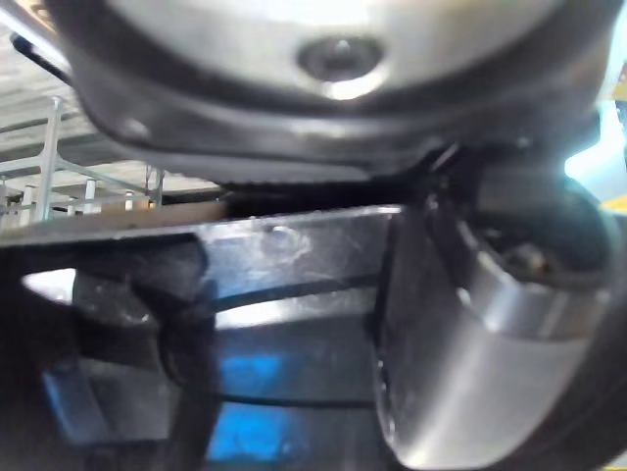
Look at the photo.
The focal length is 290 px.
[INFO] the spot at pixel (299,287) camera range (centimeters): 10.5
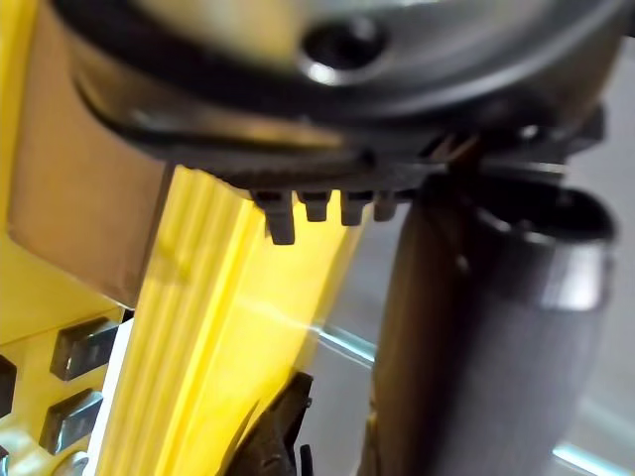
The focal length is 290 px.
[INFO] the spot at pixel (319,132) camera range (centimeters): 5.0
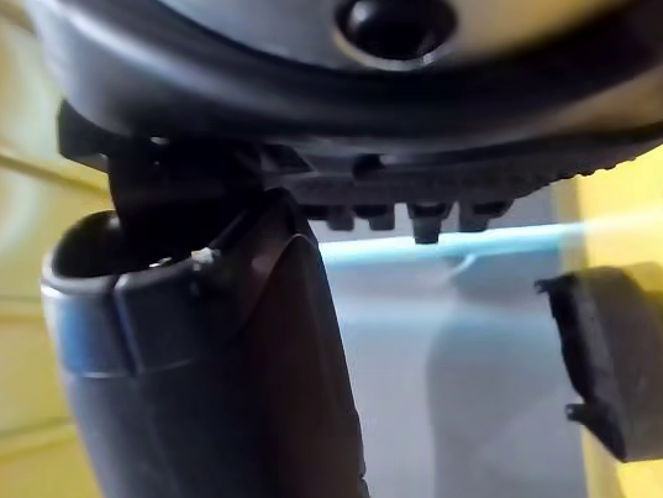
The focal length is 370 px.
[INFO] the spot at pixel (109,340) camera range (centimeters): 5.4
